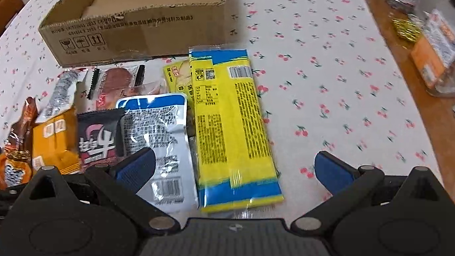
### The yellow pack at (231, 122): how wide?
62 mm

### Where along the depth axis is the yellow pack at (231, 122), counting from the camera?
223 mm

